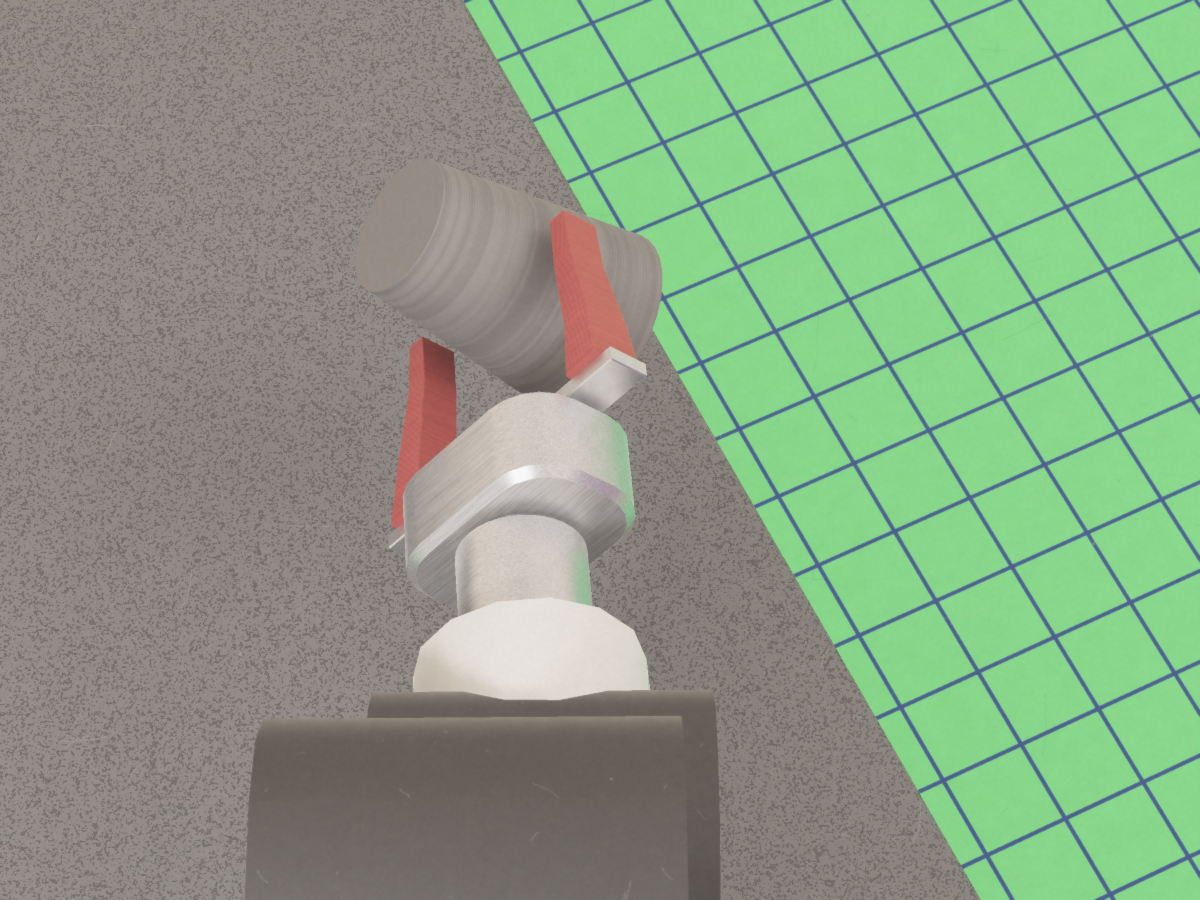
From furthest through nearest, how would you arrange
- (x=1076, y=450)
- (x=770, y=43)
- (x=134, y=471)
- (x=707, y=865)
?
(x=770, y=43) > (x=1076, y=450) > (x=134, y=471) > (x=707, y=865)

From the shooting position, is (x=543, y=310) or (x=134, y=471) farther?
(x=134, y=471)

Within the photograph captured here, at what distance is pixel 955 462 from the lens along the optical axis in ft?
6.908

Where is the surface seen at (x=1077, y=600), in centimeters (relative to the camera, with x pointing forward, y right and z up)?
(206.2, 27.7, -8.7)

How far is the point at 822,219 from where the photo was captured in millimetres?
2186

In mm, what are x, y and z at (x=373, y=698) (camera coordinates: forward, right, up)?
(1099, -70, -77)

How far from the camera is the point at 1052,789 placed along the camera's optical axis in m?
2.006

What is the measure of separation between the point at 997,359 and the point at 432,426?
3.073 feet

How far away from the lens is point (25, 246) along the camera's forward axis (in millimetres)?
1411

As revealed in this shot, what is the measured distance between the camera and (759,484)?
2098mm

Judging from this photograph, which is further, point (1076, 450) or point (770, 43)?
point (770, 43)

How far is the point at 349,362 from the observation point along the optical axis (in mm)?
1386

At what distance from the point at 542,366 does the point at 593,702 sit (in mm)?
192

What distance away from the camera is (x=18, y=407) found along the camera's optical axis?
4.516 feet

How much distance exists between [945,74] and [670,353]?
268mm

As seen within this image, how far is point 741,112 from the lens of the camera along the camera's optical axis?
2224 millimetres

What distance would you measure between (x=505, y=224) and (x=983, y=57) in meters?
1.063

